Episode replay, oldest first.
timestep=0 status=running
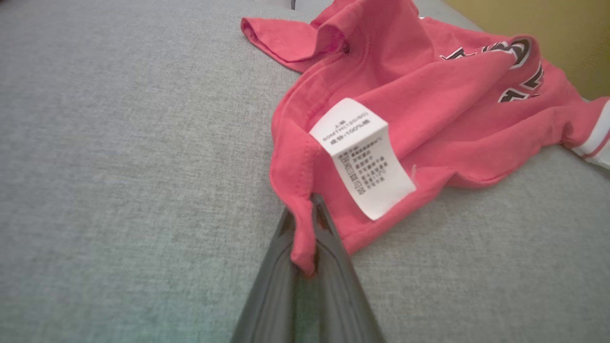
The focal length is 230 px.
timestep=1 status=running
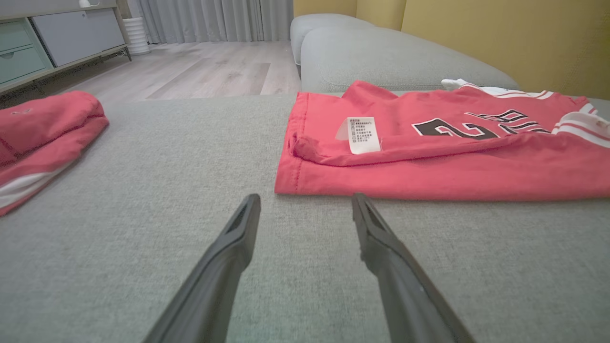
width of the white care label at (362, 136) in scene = 2.5 cm
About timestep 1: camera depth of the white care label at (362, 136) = 20.1 cm
